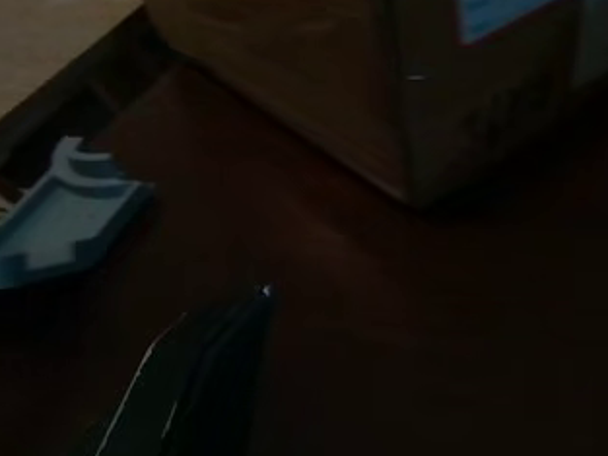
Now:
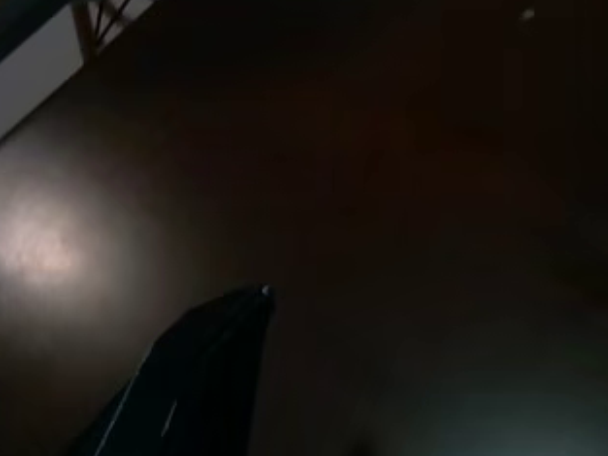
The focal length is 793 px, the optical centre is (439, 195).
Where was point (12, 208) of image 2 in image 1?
out of view
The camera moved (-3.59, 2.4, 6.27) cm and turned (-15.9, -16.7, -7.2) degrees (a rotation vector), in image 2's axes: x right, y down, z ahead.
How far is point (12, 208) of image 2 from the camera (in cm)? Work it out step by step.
Match in image 1: out of view, so can't triangulate
Depth by eye ≈ 19.7 cm
